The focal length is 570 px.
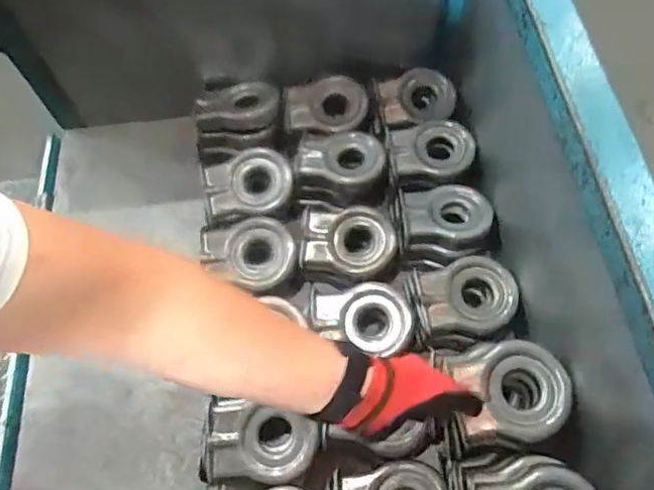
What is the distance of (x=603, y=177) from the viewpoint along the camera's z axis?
393mm

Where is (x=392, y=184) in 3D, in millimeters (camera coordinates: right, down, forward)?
(90, -84, 776)

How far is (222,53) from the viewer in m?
0.828

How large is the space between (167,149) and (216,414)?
17.21 inches

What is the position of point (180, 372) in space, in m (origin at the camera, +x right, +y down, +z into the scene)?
(-0.096, 0.083, 0.384)

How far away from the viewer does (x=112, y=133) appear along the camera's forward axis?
91.1 centimetres

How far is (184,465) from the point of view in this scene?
0.716 metres

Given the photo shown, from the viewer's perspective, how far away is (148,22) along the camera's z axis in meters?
0.726

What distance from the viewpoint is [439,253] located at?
75.9 centimetres

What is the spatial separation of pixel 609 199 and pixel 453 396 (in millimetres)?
217

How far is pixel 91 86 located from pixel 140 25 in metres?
0.153

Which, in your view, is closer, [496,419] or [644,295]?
[644,295]

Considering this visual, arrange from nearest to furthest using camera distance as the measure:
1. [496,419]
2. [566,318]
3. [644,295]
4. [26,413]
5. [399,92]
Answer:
1. [644,295]
2. [496,419]
3. [566,318]
4. [26,413]
5. [399,92]

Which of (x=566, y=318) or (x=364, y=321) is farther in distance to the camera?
(x=364, y=321)

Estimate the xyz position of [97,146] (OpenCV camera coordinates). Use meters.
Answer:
(-0.364, -0.157, 0.915)

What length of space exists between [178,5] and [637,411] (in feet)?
2.314

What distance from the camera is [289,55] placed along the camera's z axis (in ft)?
2.824

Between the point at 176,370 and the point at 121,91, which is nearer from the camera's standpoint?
the point at 176,370

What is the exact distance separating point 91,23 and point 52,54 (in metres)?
0.101

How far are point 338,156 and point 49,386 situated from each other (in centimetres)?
48.2

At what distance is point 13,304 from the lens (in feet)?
1.016

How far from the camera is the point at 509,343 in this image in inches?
23.65

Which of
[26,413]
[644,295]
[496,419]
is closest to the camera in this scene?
[644,295]
